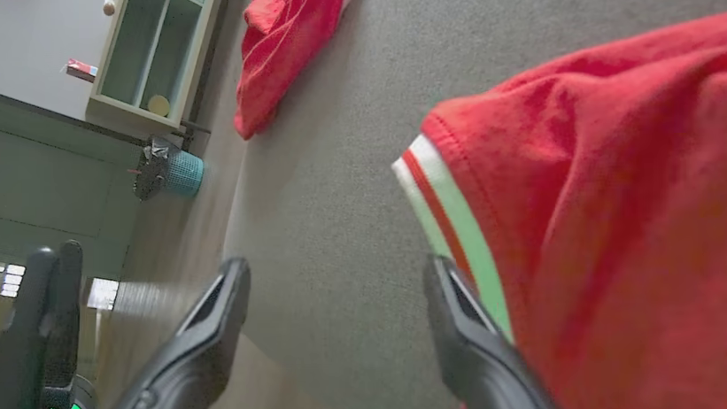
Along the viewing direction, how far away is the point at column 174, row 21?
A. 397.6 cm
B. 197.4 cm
B
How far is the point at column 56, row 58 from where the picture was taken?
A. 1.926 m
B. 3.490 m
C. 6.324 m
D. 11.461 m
A
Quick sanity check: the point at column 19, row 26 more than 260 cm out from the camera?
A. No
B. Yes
A
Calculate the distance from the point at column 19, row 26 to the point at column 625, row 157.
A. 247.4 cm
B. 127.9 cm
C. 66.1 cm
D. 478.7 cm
A
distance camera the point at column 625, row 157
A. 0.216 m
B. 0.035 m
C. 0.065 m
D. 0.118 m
D
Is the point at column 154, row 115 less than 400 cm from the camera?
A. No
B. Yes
B
